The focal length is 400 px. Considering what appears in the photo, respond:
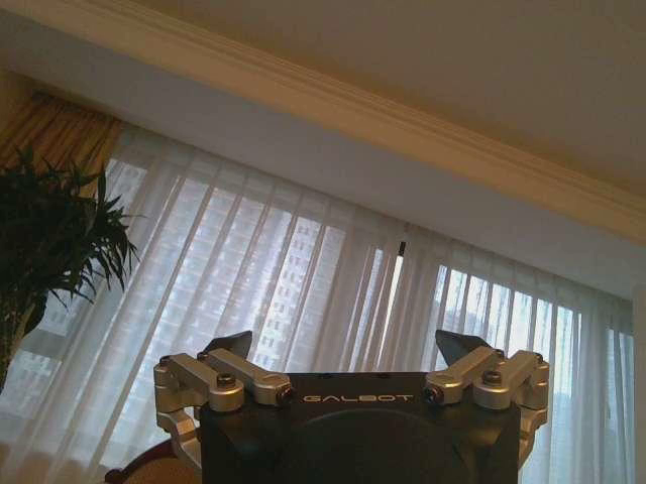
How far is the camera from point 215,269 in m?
2.382

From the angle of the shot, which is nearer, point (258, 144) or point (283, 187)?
point (258, 144)

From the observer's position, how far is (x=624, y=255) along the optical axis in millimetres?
2102

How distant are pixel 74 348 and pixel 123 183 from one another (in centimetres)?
99.6

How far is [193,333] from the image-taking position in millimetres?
2255

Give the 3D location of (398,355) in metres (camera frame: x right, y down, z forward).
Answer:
(0.461, 0.695, 2.485)

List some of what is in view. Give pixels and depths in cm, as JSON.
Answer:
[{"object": "sheer curtains", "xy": [303, 292], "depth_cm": 245.7}]

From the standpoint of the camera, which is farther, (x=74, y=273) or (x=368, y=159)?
(x=368, y=159)

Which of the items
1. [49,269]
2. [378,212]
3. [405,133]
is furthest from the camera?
[378,212]

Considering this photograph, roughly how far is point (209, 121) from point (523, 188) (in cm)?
158.8

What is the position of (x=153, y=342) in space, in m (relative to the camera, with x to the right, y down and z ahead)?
(-0.950, 0.544, 2.199)

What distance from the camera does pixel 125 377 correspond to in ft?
6.969

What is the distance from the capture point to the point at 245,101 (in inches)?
69.81

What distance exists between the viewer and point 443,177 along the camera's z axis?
190.9cm

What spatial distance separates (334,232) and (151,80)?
4.439 ft

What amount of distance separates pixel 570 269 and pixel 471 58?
1.588 metres

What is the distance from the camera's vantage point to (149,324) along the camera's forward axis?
222.5 centimetres

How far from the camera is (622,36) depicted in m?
1.302
